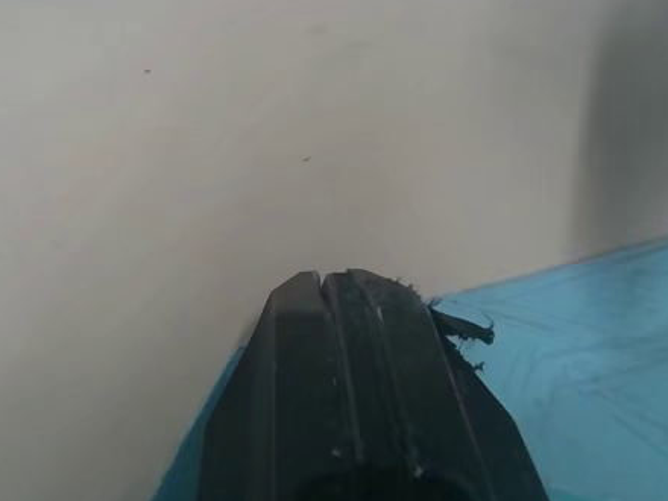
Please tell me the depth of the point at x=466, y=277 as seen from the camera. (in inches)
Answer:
4
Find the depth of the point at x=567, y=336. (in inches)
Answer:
4
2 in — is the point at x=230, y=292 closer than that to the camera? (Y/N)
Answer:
N.
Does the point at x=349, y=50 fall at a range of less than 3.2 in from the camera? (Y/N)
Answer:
N.
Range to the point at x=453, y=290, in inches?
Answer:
4
